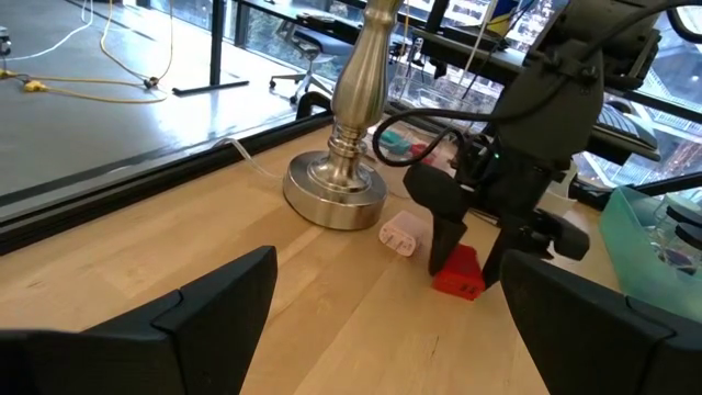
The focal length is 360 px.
Input: Please say whether the red block at (459, 281) lies to the right of the robot's hand.
(1) No
(2) Yes
Output: 2
Input: How far away along the pointing direction is the red block at (459, 281) from the gripper fingertips?
(1) 70 mm
(2) 101 mm
(3) 210 mm
(4) 146 mm
Output: 3
